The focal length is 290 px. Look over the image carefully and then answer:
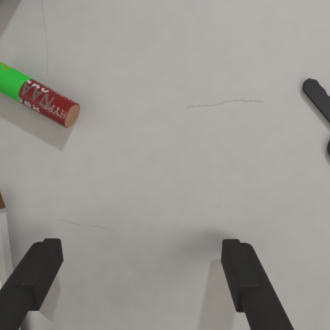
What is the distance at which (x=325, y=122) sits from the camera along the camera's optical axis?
5.62 inches

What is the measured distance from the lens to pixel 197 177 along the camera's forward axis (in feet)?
0.498

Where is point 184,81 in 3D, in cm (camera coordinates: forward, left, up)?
(14.9, -1.0, 4.2)

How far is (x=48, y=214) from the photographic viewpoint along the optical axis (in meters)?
0.163

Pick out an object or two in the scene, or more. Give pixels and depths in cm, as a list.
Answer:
- pencil [2, 236]: 16.0 cm
- battery [31, 93]: 14.4 cm

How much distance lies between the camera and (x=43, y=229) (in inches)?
6.47

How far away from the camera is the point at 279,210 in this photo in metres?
0.148

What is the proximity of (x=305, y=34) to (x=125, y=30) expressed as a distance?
0.290ft

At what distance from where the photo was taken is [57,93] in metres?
0.147

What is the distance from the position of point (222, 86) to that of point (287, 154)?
4.7 cm

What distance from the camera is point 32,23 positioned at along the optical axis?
15.6cm

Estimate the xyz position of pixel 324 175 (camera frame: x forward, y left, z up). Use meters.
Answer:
(0.145, -0.078, -0.005)

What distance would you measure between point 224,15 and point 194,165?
2.98 inches

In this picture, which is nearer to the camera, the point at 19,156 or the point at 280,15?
the point at 280,15

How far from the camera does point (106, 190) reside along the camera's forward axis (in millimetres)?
158

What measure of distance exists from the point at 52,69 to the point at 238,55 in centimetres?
9.8
